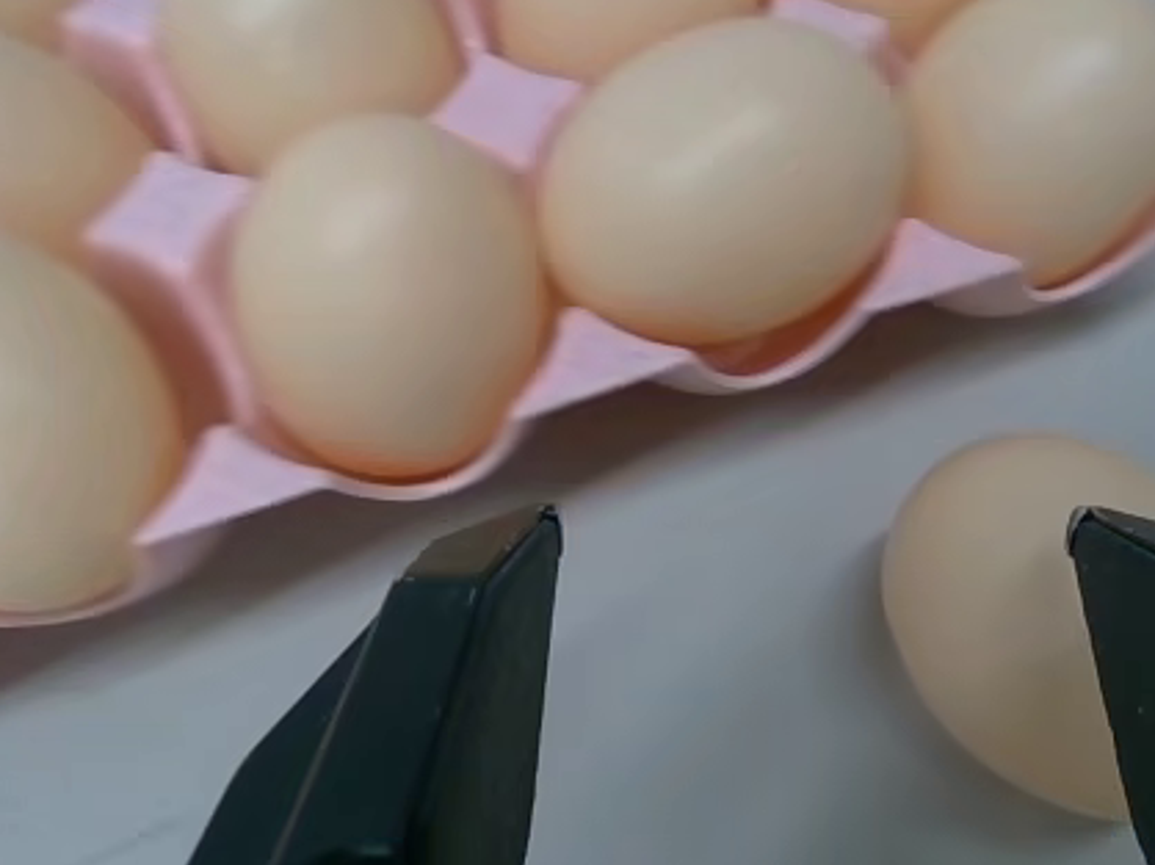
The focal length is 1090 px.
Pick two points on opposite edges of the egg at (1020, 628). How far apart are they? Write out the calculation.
Physical size ≈ 3.9 cm
Edges: (982, 765), (1073, 440)
Apparent size = √((1073 − 982)² + (765 − 440)²) = 337 px
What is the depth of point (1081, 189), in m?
0.137
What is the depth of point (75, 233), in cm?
14.0
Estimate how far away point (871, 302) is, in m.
0.134
